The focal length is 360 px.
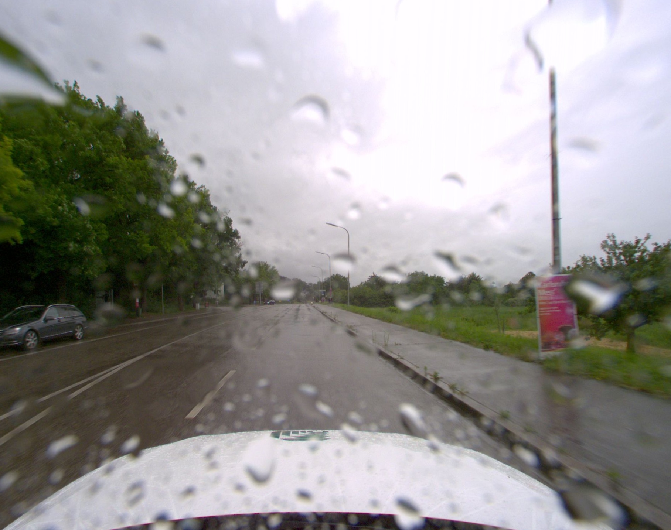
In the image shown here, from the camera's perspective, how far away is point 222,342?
11.5 m

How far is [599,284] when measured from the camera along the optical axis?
20317 millimetres

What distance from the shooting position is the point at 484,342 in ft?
30.8

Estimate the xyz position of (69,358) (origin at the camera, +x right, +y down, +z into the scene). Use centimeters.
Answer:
(-711, 242, 858)

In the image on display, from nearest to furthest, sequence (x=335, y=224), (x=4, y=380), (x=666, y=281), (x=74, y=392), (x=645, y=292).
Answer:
(x=74, y=392) → (x=4, y=380) → (x=666, y=281) → (x=645, y=292) → (x=335, y=224)

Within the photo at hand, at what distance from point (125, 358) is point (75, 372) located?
1697mm

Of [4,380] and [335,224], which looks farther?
[335,224]

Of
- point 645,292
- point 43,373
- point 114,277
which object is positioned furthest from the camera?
point 114,277

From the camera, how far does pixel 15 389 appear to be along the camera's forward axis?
5.43m

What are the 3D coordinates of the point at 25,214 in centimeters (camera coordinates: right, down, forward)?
(-1218, -198, 1282)

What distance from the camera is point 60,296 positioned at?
20.1 metres

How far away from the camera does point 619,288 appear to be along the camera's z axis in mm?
19980

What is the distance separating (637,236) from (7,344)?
2838cm

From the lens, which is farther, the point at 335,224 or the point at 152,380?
the point at 335,224

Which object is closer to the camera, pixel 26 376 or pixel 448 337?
pixel 26 376

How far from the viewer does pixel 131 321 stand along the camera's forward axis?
24681 mm

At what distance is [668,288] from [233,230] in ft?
162

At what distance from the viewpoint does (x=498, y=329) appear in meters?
10.5

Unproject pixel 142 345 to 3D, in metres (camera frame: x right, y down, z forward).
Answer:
(-6.63, 2.69, 11.32)

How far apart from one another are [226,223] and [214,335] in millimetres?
43032

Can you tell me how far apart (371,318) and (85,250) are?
14868 mm

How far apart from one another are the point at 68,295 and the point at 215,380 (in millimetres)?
22697

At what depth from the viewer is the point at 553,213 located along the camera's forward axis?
750 cm
